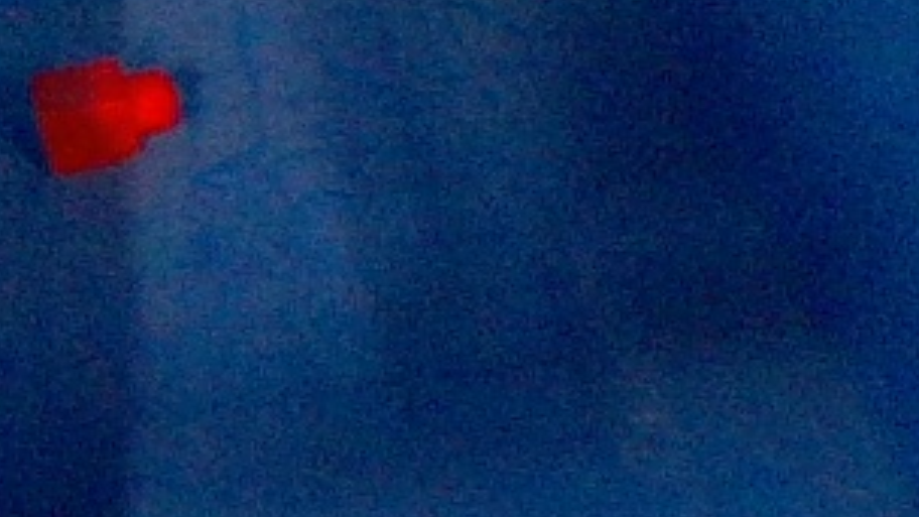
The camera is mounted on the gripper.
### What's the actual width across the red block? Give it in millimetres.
Around 61 millimetres.

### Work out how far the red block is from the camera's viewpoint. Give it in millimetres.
Around 501 millimetres.

